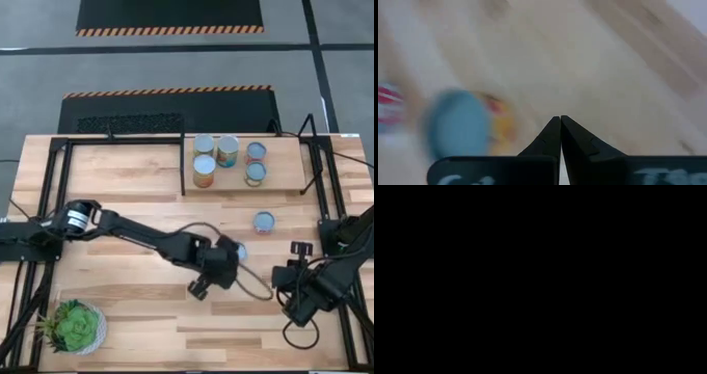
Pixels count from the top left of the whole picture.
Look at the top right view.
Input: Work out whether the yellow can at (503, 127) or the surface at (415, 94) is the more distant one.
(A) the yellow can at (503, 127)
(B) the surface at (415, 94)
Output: (B)
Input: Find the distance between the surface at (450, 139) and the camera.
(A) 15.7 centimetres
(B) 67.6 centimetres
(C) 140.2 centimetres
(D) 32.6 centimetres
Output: (A)
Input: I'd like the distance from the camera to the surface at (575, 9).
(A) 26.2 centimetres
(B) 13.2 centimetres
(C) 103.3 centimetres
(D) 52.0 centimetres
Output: (B)
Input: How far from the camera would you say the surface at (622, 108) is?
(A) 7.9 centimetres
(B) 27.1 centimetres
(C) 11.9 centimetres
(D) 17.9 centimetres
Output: (C)
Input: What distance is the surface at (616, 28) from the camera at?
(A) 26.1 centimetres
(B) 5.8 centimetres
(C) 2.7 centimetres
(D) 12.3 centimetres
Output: (D)
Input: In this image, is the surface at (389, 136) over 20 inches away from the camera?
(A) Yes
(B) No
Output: (B)
